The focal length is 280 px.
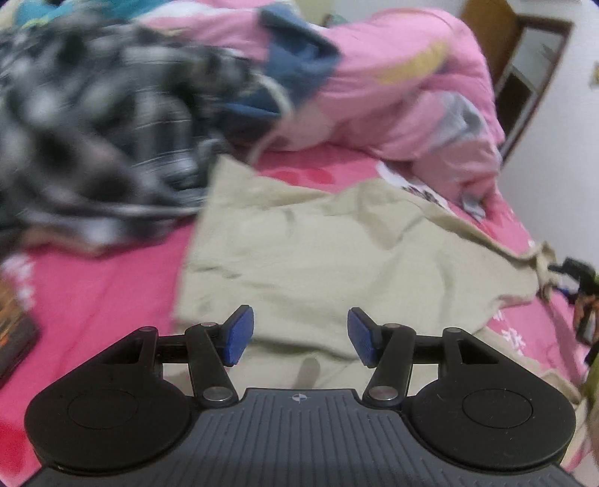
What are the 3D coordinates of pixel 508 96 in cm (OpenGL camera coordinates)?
(203.9, 147.9, -188.9)

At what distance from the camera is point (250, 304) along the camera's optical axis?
0.706 ft

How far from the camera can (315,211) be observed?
13.91 inches

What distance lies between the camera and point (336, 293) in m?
0.26

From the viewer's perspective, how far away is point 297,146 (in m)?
0.45

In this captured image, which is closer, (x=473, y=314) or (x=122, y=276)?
(x=122, y=276)

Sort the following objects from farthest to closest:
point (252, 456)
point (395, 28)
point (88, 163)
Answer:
point (395, 28) → point (88, 163) → point (252, 456)

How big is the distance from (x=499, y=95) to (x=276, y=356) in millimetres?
3223

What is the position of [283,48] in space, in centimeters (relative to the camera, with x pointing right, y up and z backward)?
(-2.5, 27.7, -32.0)

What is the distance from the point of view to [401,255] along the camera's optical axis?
34.0 centimetres

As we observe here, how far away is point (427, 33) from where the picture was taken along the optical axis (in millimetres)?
391

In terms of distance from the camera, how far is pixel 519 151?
1.56 meters

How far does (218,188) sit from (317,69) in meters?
0.20

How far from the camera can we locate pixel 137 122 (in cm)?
18.3

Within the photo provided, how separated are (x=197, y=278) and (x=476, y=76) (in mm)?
821

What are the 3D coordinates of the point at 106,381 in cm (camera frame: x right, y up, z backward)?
(-5.2, -3.6, -5.5)

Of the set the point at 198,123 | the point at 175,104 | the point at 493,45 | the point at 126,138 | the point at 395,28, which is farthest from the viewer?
the point at 493,45

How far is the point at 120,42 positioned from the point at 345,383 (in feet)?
1.12

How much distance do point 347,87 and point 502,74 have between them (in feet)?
9.60

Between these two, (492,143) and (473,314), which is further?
(492,143)

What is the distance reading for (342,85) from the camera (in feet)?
1.15

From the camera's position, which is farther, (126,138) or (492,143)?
(492,143)

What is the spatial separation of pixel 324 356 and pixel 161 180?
0.687 ft
